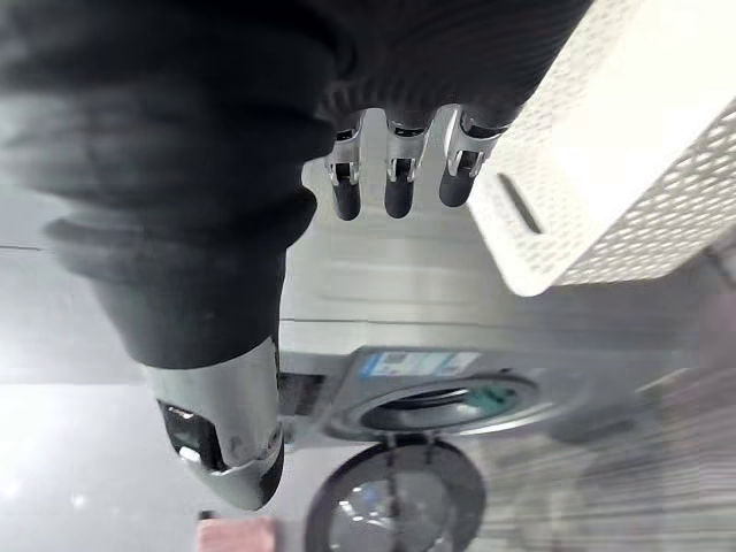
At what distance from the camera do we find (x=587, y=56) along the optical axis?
351 millimetres

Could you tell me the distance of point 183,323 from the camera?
64mm

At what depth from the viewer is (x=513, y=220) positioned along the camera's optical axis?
36.2 cm

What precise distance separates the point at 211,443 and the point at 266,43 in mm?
98

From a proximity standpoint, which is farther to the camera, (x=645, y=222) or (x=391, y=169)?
(x=645, y=222)

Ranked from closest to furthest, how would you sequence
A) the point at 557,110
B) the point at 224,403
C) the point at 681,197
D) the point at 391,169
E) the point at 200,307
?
the point at 200,307, the point at 224,403, the point at 391,169, the point at 681,197, the point at 557,110

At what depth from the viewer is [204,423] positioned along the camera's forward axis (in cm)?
9.5

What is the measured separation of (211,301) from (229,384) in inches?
1.06

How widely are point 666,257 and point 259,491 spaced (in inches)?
15.14

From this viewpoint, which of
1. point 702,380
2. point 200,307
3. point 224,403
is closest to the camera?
point 200,307

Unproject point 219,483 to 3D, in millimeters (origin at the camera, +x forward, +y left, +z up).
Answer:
(116, 47, -65)

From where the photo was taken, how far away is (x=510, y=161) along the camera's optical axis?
40.5 cm

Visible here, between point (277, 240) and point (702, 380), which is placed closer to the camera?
point (277, 240)

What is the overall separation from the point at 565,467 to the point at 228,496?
3.380ft

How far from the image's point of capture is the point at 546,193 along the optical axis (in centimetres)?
36.4

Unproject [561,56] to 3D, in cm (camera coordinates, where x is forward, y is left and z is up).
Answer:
(37.5, -22.0, 25.3)

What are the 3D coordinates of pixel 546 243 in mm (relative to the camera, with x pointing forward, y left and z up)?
(336, -182, 45)

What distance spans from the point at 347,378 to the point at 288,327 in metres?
0.105

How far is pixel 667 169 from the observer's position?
0.216 meters

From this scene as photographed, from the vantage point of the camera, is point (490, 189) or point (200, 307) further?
point (490, 189)

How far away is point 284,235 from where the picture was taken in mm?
64

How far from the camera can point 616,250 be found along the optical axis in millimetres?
286

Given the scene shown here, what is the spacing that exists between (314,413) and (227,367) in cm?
47.6
